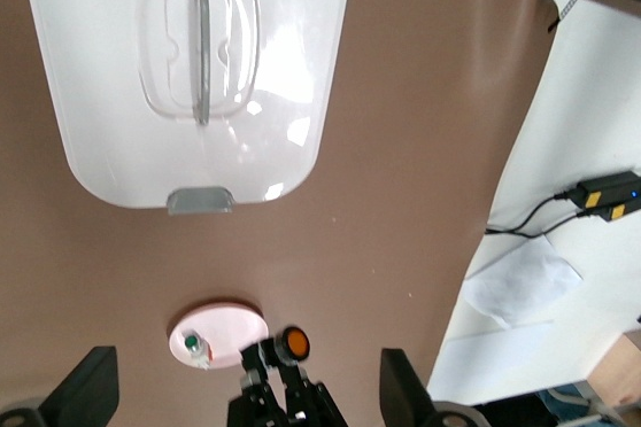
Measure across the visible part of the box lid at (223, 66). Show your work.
Real size: about 23.6 cm
Edges: (45, 66), (334, 66)
Size in pixels = 334 - 45 = 289 px
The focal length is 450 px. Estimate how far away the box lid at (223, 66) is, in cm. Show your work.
Depth = focal length * real size / size in pixels = 450 * 23.6 / 289 = 36.7 cm
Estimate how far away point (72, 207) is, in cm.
60.2
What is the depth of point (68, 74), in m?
0.349
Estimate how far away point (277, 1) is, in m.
0.347
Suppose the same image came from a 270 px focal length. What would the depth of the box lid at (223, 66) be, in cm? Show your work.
Depth = focal length * real size / size in pixels = 270 * 23.6 / 289 = 22.0 cm
